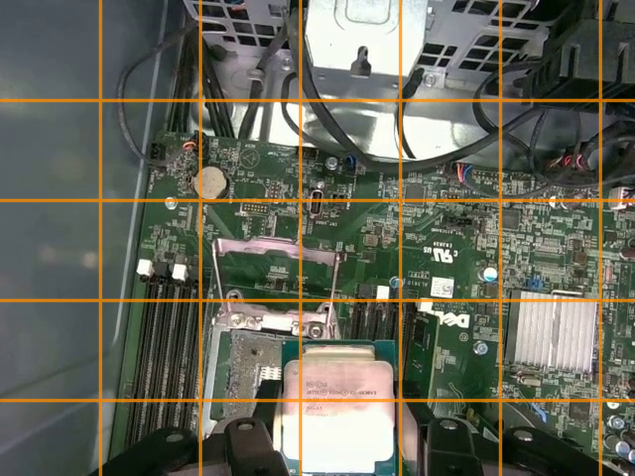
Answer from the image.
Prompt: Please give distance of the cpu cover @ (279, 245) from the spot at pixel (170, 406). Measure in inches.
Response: Approximately 4.5 inches.

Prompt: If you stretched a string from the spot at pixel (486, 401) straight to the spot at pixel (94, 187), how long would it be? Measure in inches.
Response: Approximately 9.6 inches.

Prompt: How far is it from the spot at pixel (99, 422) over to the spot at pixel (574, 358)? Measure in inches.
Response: Approximately 10.9 inches.

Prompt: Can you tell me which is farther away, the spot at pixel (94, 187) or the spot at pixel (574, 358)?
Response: The spot at pixel (574, 358).

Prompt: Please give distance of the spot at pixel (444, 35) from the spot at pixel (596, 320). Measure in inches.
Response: Approximately 7.3 inches.

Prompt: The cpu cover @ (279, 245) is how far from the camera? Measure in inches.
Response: Approximately 9.3 inches.

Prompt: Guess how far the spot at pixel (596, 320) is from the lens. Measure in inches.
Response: Approximately 8.9 inches.

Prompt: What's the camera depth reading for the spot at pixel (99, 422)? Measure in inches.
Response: Approximately 9.0 inches.

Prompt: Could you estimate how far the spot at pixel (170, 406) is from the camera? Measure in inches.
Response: Approximately 9.1 inches.

